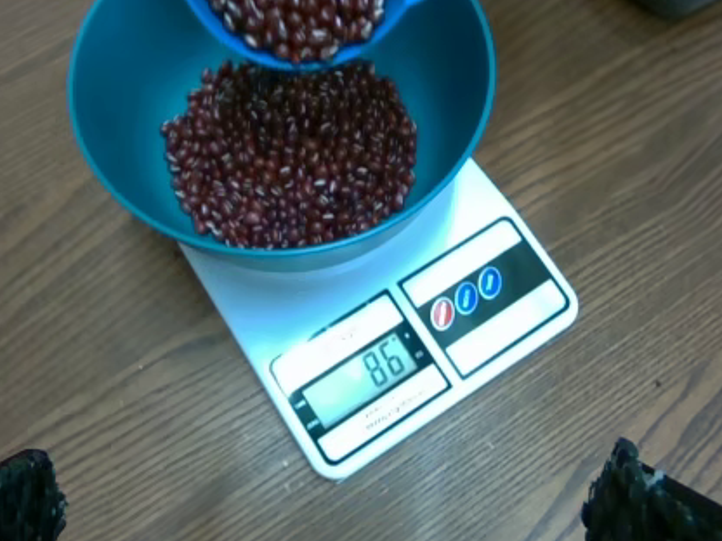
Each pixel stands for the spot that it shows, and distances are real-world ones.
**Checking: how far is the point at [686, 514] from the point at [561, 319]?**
My estimate is 21.1 cm.

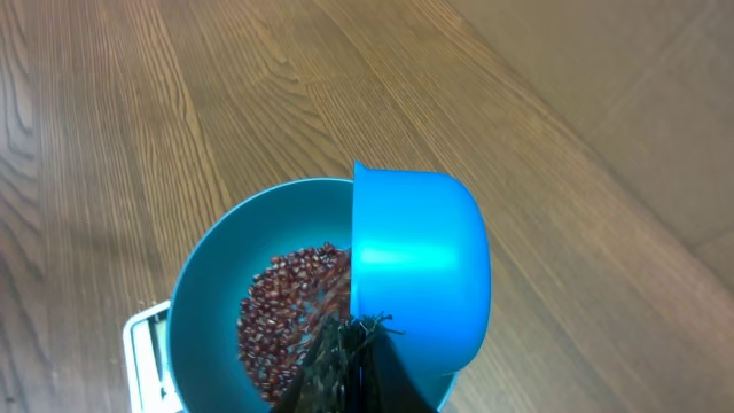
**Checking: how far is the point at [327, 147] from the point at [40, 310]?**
My estimate is 28.3 cm.

